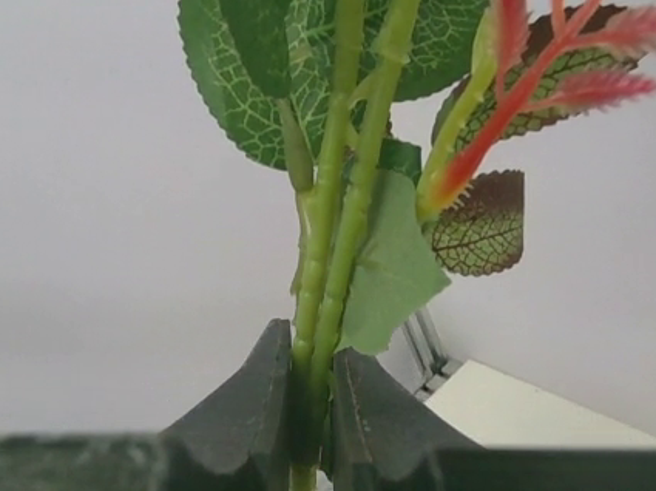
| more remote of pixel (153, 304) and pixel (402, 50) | Pixel (153, 304). |
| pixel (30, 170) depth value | 47.2 cm. |
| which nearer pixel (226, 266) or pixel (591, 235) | Pixel (591, 235). |
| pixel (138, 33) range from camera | 49.7 cm. |
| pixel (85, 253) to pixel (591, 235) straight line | 41.8 cm. |
